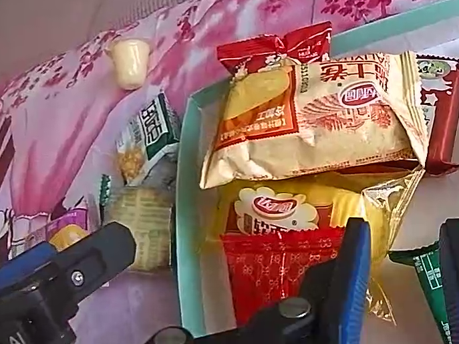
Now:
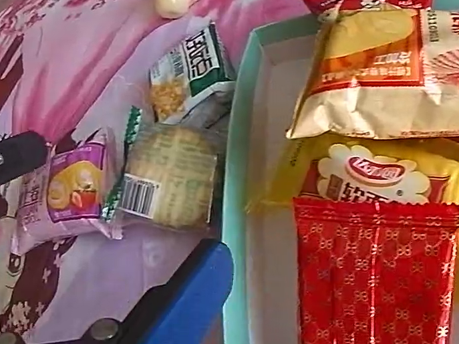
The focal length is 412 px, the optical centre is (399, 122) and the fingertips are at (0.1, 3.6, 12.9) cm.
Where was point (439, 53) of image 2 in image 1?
[308, 102]
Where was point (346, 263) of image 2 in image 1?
[262, 284]
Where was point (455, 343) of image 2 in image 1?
out of view
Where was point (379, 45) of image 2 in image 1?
[262, 102]
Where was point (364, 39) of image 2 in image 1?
[250, 99]
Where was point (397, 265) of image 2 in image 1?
[300, 283]
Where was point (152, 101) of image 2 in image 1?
[121, 167]
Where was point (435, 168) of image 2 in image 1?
[326, 198]
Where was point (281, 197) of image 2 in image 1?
[216, 235]
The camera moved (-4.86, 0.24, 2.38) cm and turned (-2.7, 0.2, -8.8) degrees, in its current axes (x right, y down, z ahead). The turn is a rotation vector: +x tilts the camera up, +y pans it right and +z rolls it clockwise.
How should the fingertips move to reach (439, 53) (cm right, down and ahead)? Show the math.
Match in image 1: (308, 102)
Lens distortion: small
Corrected for the turn = (308, 102) rotated by (2.7, -0.2, 8.8) degrees = (312, 69)
Shift in x = 312 − 439 = -127 px
Pixels from centre = 312 − 399 = -87 px
Depth = (focal length × move right − pixels from centre × move ahead) ÷ shift = (412 × (-4.86) − (-87) × 2.38) ÷ (-127) = (-2002.32 − (-207.06)) ÷ (-127) = -1795.26 ÷ (-127) = 14.1 cm
Right of the camera = (x − centre x) × depth ÷ focal length = (439 − 399) × 14.1 ÷ 412 = 1.4 cm
Down from the camera = (y − centre y) × depth ÷ focal length = (53 − 122) × 14.1 ÷ 412 = -2.4 cm
From the fingertips = (right, down, depth) − fingertips = (1.4, -2.4, 14.1) − (0.1, 3.6, 12.9) = (1.3, -6.0, 1.2) cm
Would closing now pinch that exact spot? no
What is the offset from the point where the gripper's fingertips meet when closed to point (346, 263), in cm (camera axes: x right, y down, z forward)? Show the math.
Match in image 1: (262, 284)
Lens distortion: too large to triangulate
Depth by eye ≈ 13.5 cm
Right of the camera ≈ -1.8 cm
Down from the camera ≈ 4.8 cm
From the fingertips = (right, down, depth) − fingertips = (-1.8, 4.8, 13.5) − (0.1, 3.6, 12.9) = (-1.9, 1.2, 0.6) cm
Would closing now pinch that exact spot? maybe
